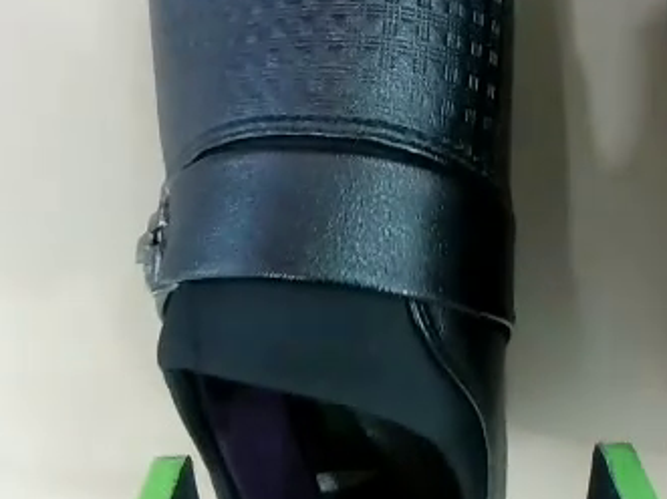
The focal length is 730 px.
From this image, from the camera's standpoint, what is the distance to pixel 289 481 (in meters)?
0.171

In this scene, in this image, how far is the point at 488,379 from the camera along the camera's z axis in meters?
0.130

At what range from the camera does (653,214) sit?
0.187 metres

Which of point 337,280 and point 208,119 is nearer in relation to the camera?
point 337,280

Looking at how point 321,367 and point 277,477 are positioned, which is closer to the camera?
point 321,367

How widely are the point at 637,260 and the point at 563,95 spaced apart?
5.3 centimetres

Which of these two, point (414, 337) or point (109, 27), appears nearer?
point (414, 337)

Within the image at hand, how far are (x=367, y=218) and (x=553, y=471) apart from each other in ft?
0.551

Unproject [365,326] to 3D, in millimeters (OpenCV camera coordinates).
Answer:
(5, 12, 114)

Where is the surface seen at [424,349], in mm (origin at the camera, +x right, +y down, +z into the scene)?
(14, 16, 116)

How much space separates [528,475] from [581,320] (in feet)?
0.229

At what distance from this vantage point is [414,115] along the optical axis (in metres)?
0.120

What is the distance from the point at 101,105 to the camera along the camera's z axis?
224mm

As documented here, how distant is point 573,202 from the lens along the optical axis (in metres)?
0.193

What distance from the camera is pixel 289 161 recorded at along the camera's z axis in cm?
12.0

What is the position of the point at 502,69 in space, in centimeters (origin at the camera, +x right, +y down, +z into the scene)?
(3.2, -3.5, 13.4)

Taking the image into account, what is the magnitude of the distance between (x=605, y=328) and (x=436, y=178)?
11.6 cm

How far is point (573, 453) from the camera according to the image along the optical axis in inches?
9.30

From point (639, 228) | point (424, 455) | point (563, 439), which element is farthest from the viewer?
point (563, 439)

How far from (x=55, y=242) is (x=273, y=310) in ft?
0.559

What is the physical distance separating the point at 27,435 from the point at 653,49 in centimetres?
31.1

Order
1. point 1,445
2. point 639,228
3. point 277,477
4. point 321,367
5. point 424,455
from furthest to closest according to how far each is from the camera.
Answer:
point 1,445 → point 639,228 → point 277,477 → point 424,455 → point 321,367

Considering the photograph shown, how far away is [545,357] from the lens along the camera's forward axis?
0.723ft
